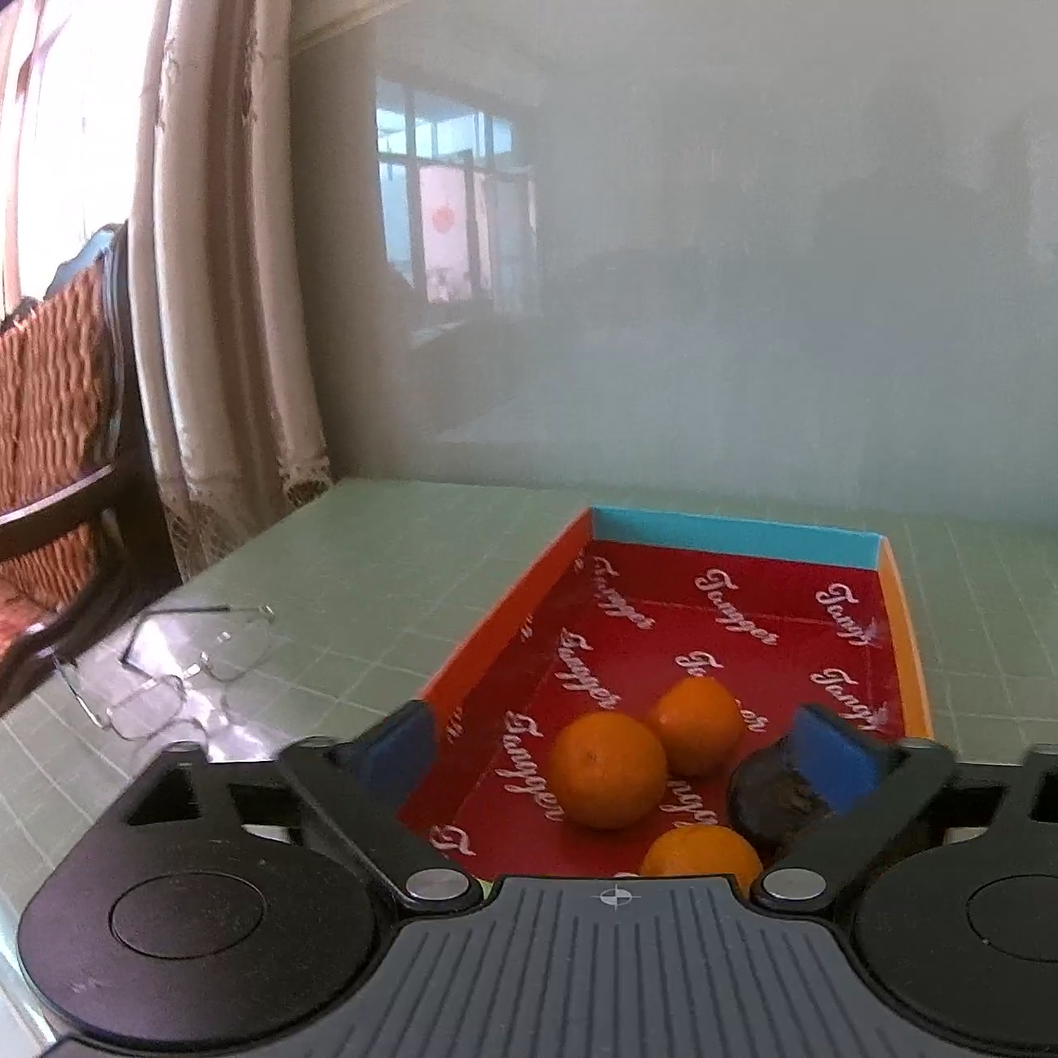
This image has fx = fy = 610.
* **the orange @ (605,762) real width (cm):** 4.2
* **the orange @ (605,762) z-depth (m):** 0.200
